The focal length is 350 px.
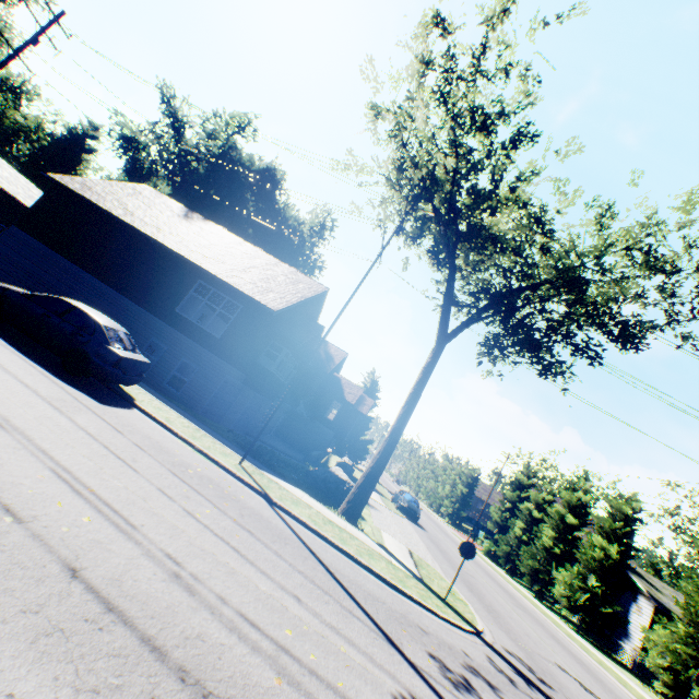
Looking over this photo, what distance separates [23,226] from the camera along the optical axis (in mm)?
19578

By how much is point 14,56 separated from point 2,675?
24100 millimetres

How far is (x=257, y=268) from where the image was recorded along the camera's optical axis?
2158 centimetres

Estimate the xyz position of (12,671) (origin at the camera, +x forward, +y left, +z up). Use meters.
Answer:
(2.38, 2.29, -2.19)

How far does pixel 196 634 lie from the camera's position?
3.64m

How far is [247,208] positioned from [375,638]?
150 ft

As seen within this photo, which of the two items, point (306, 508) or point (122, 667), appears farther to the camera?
point (306, 508)

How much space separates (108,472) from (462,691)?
701cm

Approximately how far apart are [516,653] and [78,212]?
91.3ft

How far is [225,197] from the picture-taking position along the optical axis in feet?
134

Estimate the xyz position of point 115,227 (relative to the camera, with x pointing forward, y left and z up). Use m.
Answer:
(19.48, 13.06, 6.79)

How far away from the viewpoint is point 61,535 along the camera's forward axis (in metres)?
3.79

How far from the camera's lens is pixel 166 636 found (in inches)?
133

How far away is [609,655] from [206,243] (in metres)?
37.3

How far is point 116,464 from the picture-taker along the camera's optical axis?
6.12 metres

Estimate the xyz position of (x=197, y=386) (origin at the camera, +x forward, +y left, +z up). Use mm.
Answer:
(17062, 7438, -1786)

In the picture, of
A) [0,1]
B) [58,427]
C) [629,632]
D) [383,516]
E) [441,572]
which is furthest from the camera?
[0,1]

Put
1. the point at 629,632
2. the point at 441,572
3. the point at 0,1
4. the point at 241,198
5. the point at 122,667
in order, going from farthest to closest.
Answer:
the point at 0,1, the point at 241,198, the point at 629,632, the point at 441,572, the point at 122,667

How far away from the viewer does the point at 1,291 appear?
9.78 m

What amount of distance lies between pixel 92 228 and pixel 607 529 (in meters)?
39.5

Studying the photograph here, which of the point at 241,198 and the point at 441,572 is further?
the point at 241,198

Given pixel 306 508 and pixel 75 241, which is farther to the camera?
pixel 75 241

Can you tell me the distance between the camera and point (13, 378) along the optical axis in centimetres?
692
